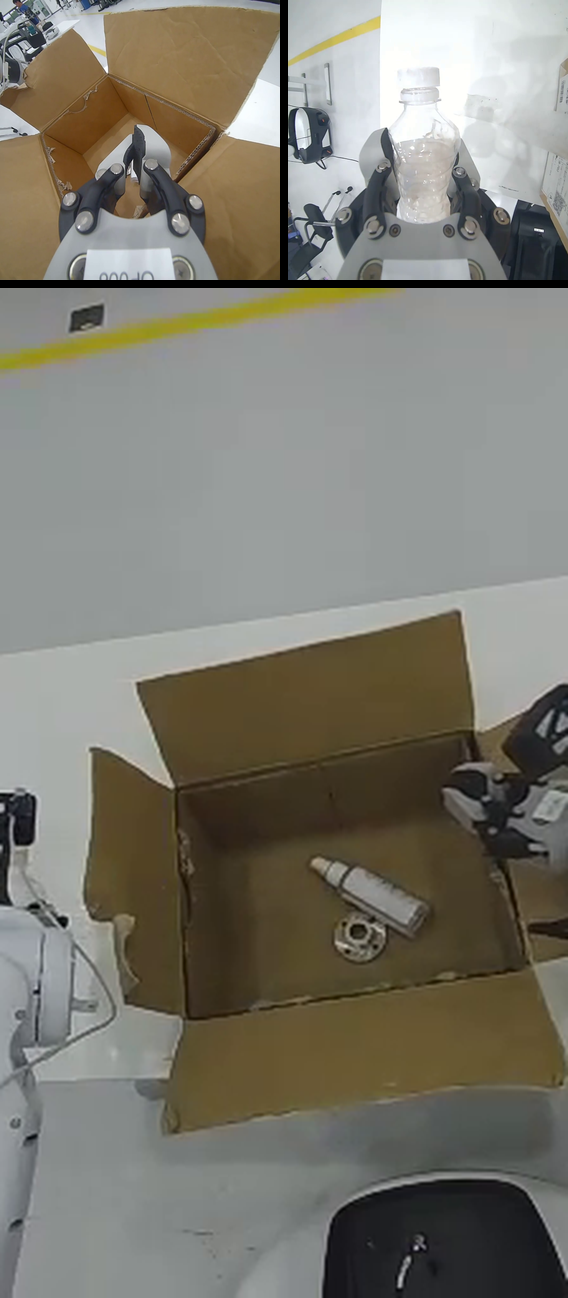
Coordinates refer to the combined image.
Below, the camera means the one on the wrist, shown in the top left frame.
<question>Tell me the distance between the camera and the box at (97, 111). Give it in millimeters. Roughly is fine.</question>
<answer>The depth is 368 mm.</answer>
<question>What's the camera's distance to point (41, 44)? Give it in millimeters. Roughly is fine.</question>
<answer>About 273 mm.</answer>
<question>Where along the depth axis is point (23, 190), counting from the camera? Give it in millimeters. Roughly is fine.</question>
<answer>Around 191 mm.</answer>
<question>I'd like to know the distance between point (188, 74) and the box at (97, 111). Give it in millimeters. Roughly is fine.</question>
<answer>I get 279 mm.</answer>
